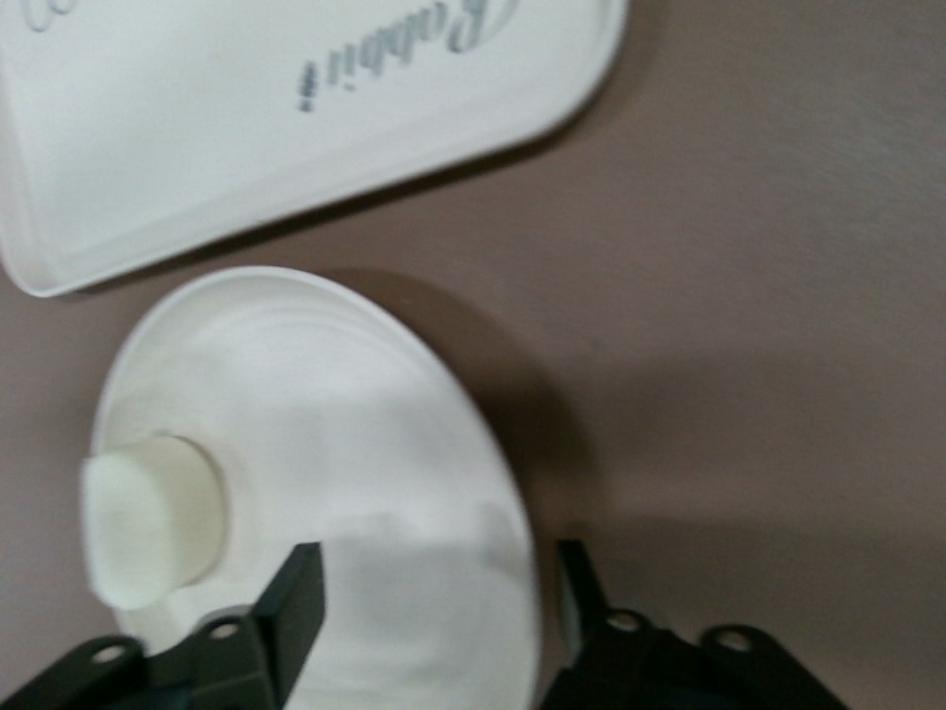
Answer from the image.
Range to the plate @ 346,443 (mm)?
The estimated depth of the plate @ 346,443 from the camera is 200 millimeters.
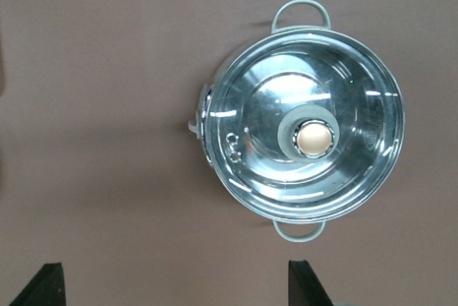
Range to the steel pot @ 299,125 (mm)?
The estimated depth of the steel pot from the camera is 419 millimeters.
